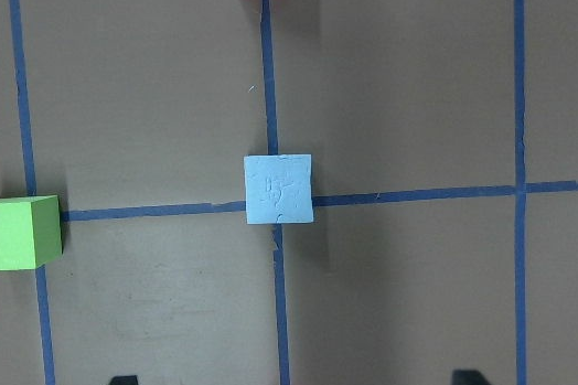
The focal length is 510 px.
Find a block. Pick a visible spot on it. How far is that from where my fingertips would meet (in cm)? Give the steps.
Where the fingertips would meet: at (291, 384), depth ~ 16.0 cm
Block: at (12, 234), depth ~ 44.9 cm
Forward = object depth - fingertip depth = 44.9 - 16.0 = 28.9 cm
Right of the fingertips ~ -22.3 cm
Down from the fingertips ~ -2.8 cm
Total distance = sqrt(forward**2 + right**2 + down**2) = sqrt(28.9**2 + (-22.3)**2 + (-2.8)**2) = 36.6 cm
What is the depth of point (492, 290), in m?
0.508
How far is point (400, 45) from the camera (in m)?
0.489
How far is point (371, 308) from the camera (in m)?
0.512
